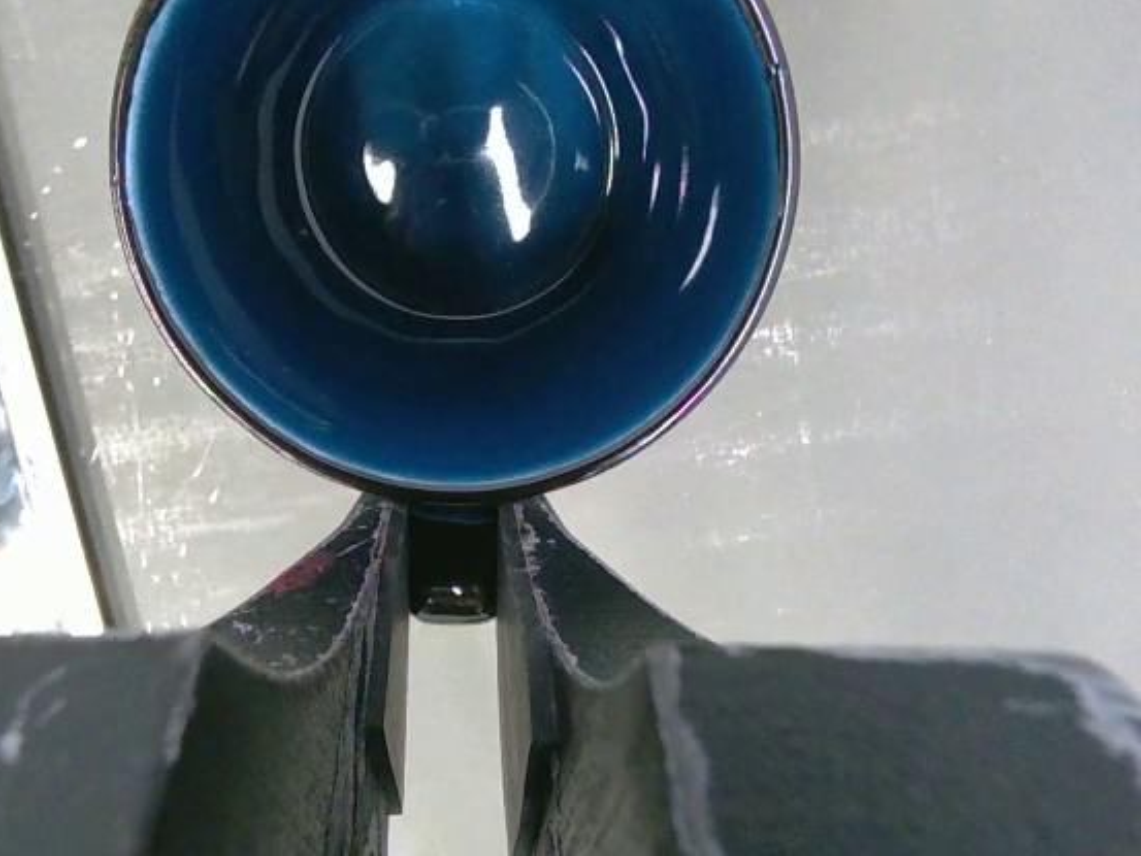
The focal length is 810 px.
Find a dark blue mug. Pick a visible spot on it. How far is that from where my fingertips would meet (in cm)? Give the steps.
Where the fingertips would meet: pixel (460, 477), depth ≈ 14.9 cm
Dark blue mug: pixel (454, 124), depth ≈ 16.8 cm
Forward = object depth - fingertip depth = 16.8 - 14.9 = 1.9 cm
Right of the fingertips ≈ -0.2 cm
Down from the fingertips ≈ -7.1 cm
Total distance = √(forward² + right² + down²) = √(1.9² + (-0.2)² + (-7.1)²) = 7.4 cm
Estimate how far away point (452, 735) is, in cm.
26.9
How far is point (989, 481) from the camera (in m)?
0.237
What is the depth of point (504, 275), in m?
0.179
